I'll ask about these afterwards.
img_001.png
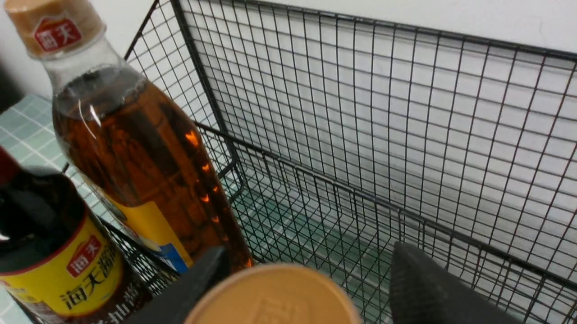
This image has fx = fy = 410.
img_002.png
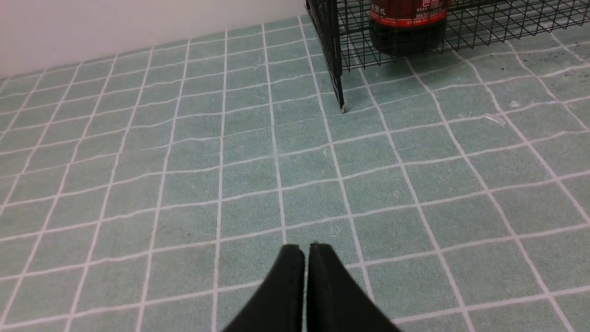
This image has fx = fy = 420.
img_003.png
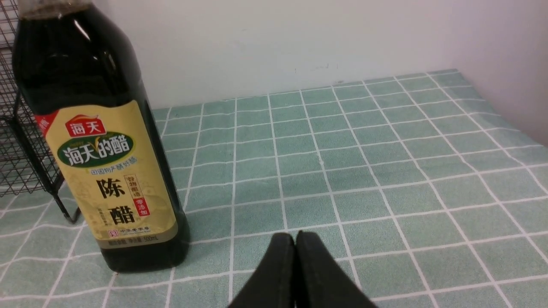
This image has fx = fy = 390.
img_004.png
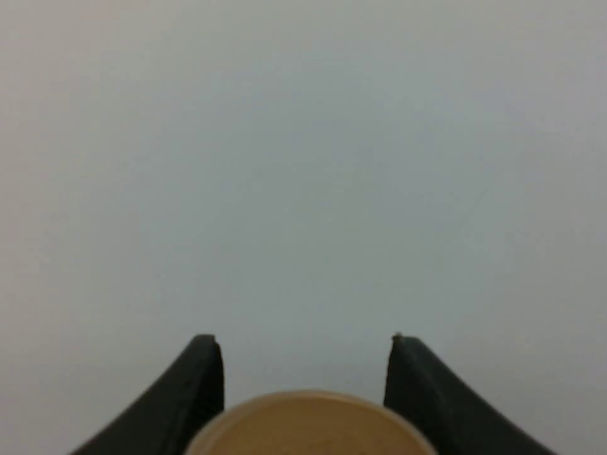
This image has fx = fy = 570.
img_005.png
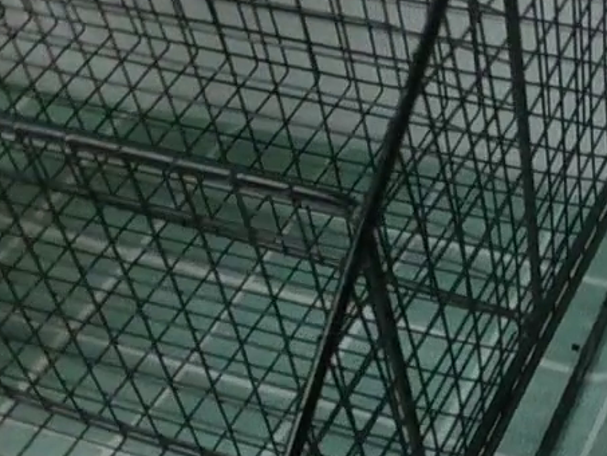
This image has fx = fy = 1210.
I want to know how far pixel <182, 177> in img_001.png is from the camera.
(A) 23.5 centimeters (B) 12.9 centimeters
A
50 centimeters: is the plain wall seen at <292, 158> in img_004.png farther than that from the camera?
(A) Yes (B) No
B
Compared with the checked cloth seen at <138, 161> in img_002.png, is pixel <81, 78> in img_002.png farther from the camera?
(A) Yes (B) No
A
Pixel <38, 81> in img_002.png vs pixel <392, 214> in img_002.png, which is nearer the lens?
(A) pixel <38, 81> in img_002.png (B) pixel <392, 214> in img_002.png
B
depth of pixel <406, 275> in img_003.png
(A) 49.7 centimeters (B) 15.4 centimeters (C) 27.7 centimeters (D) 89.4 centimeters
C
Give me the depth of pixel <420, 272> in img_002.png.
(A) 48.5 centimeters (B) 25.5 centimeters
B
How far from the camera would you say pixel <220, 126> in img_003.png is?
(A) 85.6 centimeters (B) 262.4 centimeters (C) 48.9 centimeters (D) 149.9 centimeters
C
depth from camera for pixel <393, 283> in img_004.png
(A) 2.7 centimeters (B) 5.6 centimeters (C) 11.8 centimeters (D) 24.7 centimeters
D
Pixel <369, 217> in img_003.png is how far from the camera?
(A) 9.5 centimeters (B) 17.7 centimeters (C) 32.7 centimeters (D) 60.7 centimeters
C
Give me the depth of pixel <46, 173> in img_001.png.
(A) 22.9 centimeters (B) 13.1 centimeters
A
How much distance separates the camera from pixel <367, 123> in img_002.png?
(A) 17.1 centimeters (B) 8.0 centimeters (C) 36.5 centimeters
C
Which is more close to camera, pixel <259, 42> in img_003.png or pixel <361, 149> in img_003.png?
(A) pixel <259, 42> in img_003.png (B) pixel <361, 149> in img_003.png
B
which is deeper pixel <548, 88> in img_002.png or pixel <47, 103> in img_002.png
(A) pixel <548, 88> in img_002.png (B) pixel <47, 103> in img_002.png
B
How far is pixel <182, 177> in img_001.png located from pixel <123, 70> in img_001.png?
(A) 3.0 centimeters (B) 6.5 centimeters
B
